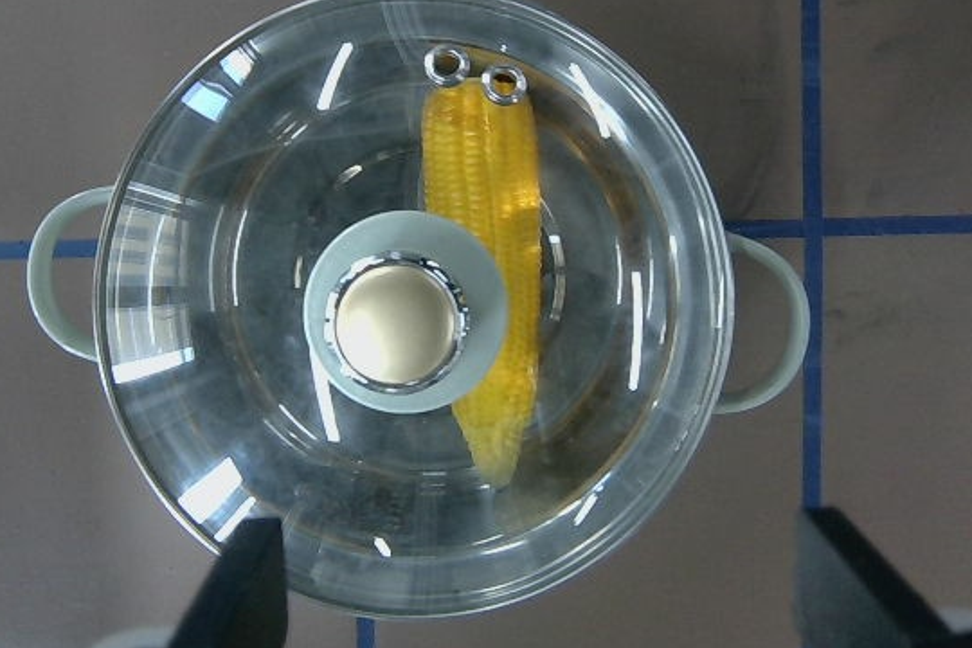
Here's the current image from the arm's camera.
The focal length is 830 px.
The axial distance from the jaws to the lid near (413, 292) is 10 centimeters.
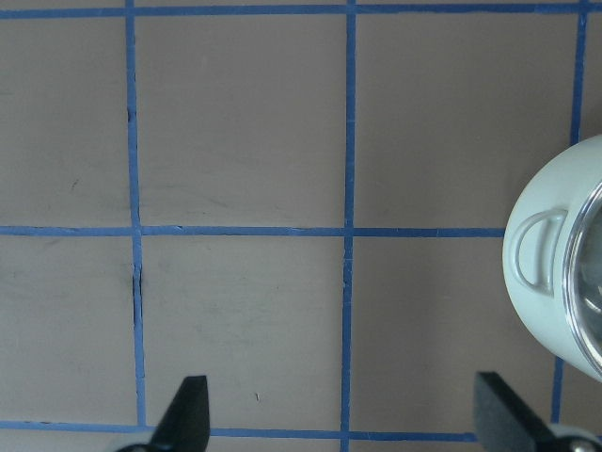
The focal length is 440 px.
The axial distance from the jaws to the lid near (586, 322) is 19 centimeters.
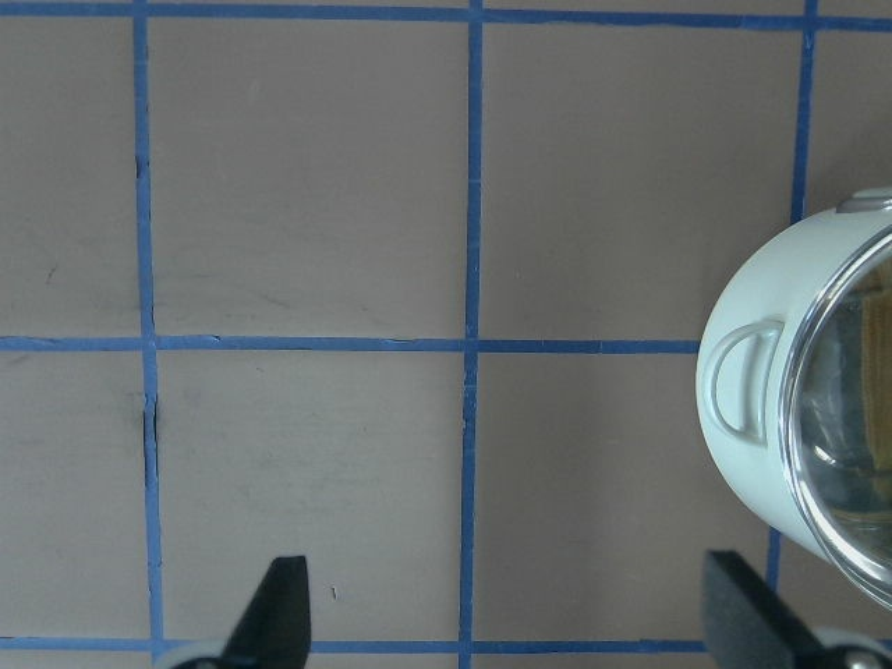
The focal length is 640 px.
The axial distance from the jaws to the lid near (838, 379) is 30 centimeters.
